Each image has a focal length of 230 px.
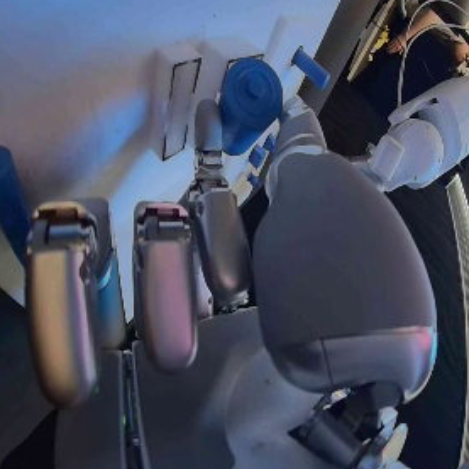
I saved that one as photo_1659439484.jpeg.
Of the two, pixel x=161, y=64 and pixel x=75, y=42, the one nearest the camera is pixel x=75, y=42.
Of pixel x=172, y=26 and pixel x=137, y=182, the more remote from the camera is pixel x=137, y=182.
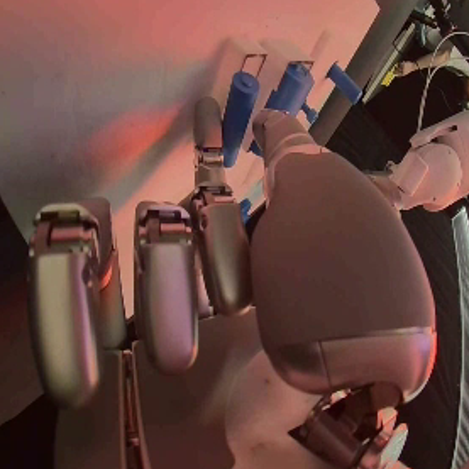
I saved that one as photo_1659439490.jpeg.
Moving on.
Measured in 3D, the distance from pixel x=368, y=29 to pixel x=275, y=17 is 0.231 metres.
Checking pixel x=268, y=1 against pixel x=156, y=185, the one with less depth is pixel x=268, y=1.
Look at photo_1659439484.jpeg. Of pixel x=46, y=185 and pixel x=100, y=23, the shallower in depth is pixel x=100, y=23.
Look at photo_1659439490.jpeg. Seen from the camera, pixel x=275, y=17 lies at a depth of 0.103 metres.
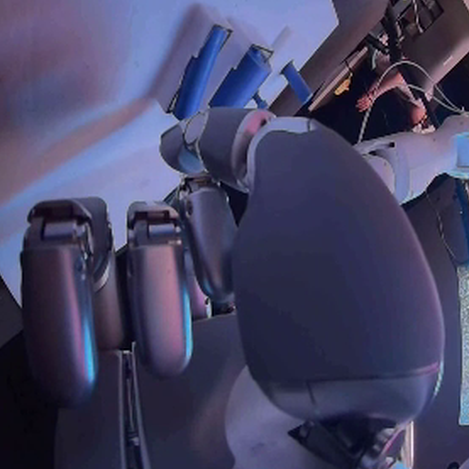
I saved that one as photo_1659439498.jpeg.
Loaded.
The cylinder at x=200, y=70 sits 0.107 metres from the camera.
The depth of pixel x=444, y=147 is 0.342 metres.
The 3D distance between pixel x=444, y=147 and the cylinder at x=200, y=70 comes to 0.526 metres.
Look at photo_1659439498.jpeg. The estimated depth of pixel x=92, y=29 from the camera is 0.061 metres.
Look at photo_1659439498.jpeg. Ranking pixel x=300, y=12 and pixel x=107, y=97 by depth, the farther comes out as pixel x=300, y=12.
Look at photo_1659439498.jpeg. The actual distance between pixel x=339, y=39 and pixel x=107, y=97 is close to 0.418 metres.
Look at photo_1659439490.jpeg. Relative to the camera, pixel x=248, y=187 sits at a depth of 0.303 metres.
